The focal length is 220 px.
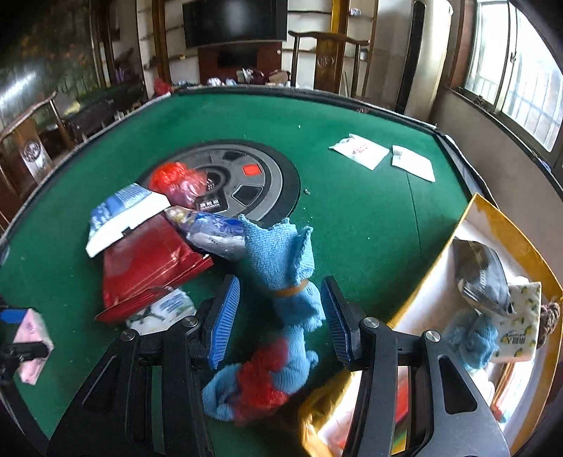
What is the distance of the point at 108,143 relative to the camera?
1.206 feet

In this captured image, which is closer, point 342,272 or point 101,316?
point 101,316

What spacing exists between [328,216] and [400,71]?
2.078m

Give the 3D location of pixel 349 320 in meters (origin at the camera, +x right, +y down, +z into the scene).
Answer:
(0.028, 0.036, 0.078)

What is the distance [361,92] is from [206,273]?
2.237 m

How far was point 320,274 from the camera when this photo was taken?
6.94 inches

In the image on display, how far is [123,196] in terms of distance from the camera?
0.177 meters

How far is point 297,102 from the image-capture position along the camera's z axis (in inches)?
18.54

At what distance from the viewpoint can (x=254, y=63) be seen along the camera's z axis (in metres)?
1.823

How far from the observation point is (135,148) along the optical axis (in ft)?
1.088

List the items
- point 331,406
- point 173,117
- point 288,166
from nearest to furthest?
point 331,406 < point 288,166 < point 173,117

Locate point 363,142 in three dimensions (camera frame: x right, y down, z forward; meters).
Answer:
(0.148, -0.153, 0.335)

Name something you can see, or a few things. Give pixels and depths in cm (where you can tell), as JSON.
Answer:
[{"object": "blue towel", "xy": [282, 260], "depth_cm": 12.6}, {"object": "yellow box", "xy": [486, 225]}]

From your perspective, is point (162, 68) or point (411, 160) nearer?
point (411, 160)

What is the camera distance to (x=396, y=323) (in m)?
0.108

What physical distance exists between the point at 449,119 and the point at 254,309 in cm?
196.1

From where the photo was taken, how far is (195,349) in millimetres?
66

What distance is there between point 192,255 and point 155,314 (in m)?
0.051
